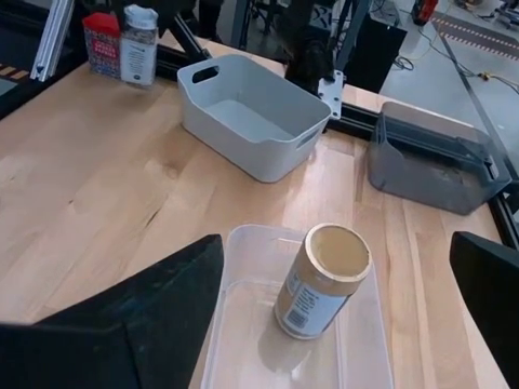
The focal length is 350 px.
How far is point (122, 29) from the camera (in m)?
0.46
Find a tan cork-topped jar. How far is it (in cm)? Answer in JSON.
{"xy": [322, 282], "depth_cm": 27.3}
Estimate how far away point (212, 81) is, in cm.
54.9
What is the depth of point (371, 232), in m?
0.48
